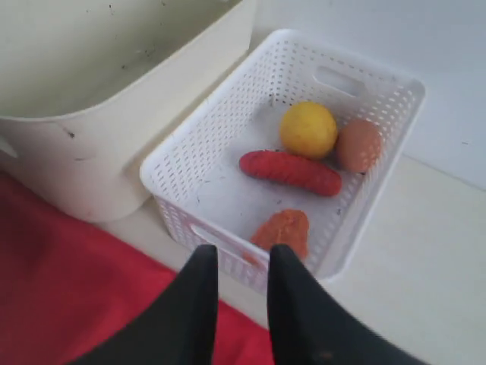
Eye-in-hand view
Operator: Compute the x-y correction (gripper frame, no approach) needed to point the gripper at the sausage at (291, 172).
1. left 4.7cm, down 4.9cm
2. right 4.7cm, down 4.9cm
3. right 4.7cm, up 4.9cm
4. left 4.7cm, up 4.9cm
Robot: 2
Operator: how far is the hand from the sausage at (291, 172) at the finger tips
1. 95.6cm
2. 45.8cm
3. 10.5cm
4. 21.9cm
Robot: 4
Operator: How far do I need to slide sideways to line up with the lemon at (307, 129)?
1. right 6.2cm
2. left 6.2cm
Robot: 1
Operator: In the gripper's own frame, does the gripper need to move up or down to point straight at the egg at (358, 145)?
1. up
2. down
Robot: 2
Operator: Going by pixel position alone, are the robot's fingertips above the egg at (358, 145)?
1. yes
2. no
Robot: 2
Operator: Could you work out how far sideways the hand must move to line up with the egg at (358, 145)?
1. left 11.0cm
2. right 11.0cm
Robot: 2
